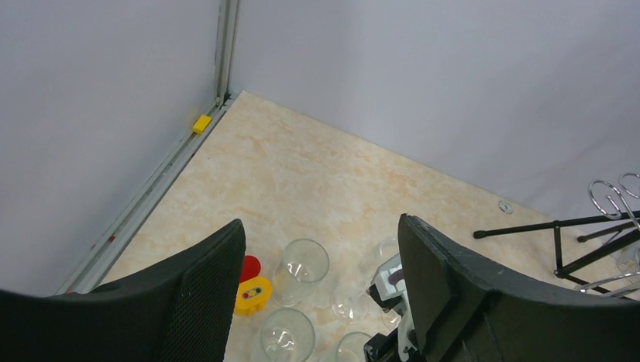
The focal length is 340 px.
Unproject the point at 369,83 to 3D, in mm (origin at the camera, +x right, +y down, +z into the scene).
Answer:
(112, -217, 741)

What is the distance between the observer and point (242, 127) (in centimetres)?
74.9

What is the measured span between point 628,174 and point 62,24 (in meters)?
1.030

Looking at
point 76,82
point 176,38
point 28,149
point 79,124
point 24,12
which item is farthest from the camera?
point 176,38

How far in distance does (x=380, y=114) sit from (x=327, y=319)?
47.5cm

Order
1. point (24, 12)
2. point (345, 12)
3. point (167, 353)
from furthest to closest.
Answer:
point (345, 12) > point (24, 12) > point (167, 353)

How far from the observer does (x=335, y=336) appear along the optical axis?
0.523 metres

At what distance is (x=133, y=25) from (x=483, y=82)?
0.629 meters

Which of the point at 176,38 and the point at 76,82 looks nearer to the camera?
the point at 76,82

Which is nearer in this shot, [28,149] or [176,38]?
[28,149]

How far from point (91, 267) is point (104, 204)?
0.322ft

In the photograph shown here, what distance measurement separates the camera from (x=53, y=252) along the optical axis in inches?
17.86

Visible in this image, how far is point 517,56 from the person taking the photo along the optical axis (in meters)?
0.630

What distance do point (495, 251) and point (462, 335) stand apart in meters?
0.763

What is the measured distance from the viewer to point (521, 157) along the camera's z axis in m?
0.784

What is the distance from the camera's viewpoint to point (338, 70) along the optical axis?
0.736 m

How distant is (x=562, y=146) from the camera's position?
74.0 centimetres

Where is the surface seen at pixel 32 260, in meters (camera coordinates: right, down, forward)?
(-0.360, 0.100, 0.422)

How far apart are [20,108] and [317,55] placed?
52.8 centimetres

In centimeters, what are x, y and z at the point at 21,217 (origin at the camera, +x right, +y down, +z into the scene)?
(-33.3, 4.1, 37.6)

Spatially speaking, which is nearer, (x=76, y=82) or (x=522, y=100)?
(x=76, y=82)

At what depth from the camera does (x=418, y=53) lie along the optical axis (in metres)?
0.671

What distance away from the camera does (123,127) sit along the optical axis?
0.503 metres
